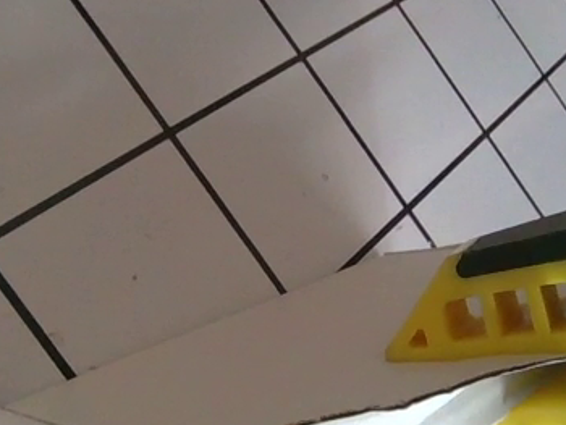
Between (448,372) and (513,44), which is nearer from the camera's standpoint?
(448,372)

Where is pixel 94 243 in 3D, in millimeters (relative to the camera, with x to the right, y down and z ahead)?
(-74, 12, 247)

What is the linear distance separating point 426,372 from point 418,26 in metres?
0.316

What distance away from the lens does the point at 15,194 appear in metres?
0.235

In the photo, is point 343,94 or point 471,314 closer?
point 471,314

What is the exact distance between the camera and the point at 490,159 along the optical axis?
1.353 ft

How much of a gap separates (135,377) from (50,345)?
44 mm

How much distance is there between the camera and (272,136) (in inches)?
12.50

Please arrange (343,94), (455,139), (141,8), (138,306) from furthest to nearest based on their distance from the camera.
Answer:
(455,139) → (343,94) → (141,8) → (138,306)

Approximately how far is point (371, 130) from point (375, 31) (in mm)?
70

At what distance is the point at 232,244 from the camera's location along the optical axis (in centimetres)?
28.3

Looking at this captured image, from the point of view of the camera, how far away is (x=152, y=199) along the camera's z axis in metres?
0.268

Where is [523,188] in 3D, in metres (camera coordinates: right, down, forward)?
(0.151, -0.015, 0.422)

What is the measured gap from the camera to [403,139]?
372mm

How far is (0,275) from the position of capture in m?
0.222

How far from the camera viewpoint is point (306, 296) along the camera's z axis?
27.2cm

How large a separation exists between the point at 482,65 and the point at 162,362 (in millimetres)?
324

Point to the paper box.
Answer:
[225, 353]
